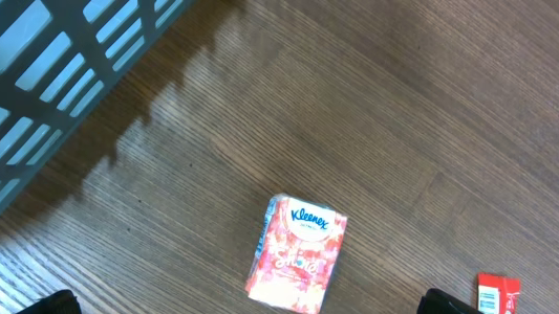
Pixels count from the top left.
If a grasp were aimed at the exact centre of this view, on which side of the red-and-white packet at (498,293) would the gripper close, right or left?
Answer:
Left
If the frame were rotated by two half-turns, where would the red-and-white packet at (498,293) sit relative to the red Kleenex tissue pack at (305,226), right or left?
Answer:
Right
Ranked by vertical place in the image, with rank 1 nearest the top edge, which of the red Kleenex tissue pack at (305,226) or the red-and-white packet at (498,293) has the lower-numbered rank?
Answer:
The red Kleenex tissue pack
